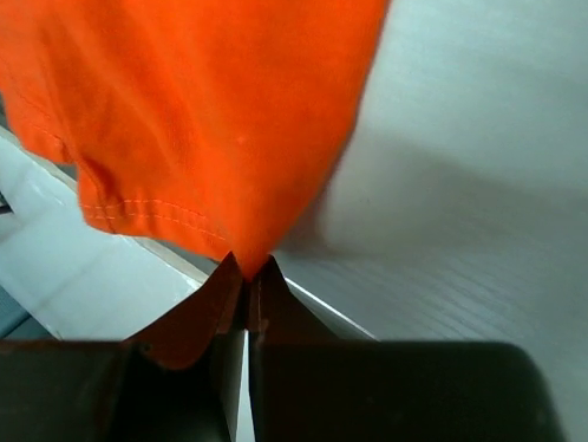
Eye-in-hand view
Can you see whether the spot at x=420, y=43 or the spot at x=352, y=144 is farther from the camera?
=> The spot at x=352, y=144 sits farther back.
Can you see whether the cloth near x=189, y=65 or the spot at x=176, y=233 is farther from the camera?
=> The spot at x=176, y=233 sits farther back.
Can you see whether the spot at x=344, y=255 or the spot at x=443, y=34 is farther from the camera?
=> The spot at x=344, y=255 sits farther back.
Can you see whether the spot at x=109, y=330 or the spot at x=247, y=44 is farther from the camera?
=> The spot at x=109, y=330 sits farther back.
